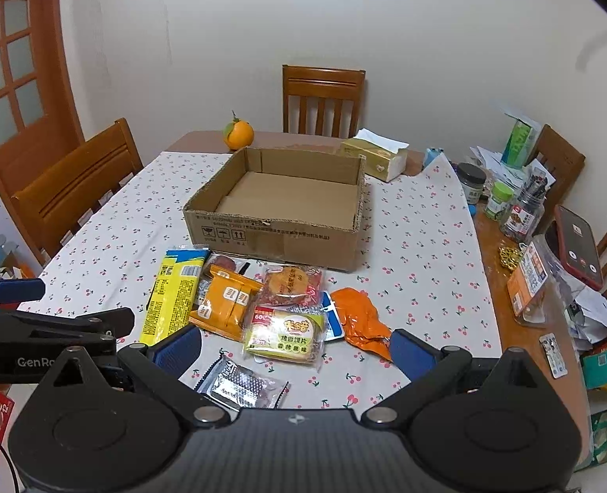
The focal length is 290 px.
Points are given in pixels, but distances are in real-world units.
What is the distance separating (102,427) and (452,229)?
57.5cm

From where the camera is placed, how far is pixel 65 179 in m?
0.499

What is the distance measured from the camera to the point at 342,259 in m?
0.403

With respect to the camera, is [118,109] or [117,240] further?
[118,109]

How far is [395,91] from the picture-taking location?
47.74 inches

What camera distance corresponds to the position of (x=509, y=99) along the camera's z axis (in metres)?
1.050

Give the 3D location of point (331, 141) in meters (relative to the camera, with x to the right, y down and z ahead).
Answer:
(0.080, -0.298, 0.791)

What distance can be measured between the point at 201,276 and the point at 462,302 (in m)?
0.381

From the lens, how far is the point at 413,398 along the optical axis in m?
0.060

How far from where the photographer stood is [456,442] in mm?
41

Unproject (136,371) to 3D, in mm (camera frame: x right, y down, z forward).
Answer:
(-47, 34, 67)

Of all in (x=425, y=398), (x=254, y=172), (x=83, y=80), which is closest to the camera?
(x=425, y=398)

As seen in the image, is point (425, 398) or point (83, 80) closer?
point (425, 398)

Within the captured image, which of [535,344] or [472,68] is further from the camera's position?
[472,68]

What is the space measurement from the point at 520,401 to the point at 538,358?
409 mm

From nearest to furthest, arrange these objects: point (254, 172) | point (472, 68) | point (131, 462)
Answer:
point (131, 462) < point (254, 172) < point (472, 68)

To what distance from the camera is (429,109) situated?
1228 mm

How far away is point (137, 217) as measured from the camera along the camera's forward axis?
51.2 cm

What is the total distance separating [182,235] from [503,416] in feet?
1.644

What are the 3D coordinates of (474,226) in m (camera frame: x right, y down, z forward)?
(0.324, -0.042, 0.487)

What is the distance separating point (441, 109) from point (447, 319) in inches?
48.93

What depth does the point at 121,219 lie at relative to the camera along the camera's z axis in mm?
506

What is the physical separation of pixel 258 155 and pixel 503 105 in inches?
51.66
